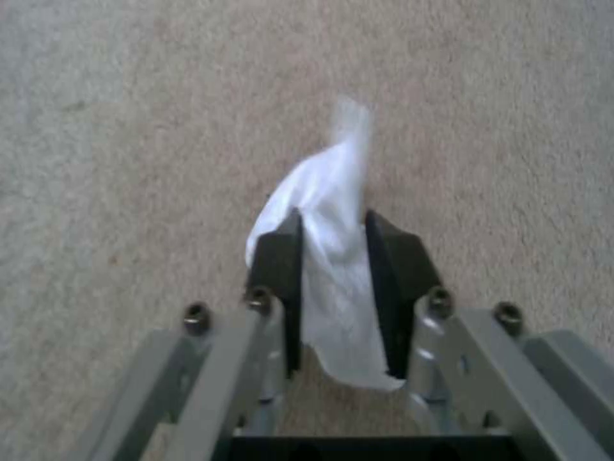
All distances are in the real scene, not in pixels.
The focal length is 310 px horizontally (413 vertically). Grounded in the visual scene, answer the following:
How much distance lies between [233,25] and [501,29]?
6.06 inches

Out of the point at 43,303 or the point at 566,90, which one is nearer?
the point at 43,303

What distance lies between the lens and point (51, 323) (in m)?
0.115

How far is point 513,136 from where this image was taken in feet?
0.525

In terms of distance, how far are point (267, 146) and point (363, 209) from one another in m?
0.049

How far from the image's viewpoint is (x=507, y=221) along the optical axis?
0.146 metres

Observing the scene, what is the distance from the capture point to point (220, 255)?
128 mm

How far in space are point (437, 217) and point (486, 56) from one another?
8.6 centimetres

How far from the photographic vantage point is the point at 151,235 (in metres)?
0.127

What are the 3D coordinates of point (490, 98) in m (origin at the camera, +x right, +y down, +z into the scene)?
(0.099, -0.054, 0.165)

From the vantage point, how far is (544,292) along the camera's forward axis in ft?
0.452

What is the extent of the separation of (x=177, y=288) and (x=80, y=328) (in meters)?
0.036

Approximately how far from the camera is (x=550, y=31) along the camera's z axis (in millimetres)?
184

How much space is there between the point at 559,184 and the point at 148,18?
0.218 m

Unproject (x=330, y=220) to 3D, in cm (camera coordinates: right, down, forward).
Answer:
(0.9, -0.3, 12.4)

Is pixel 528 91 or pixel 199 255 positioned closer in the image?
pixel 199 255

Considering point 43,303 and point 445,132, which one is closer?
point 43,303

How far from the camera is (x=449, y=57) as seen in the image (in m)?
0.171

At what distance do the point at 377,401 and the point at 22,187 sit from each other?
0.161m

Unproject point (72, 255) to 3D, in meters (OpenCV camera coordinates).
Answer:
(-0.093, 0.007, 0.122)

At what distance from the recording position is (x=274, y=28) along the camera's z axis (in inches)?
6.46
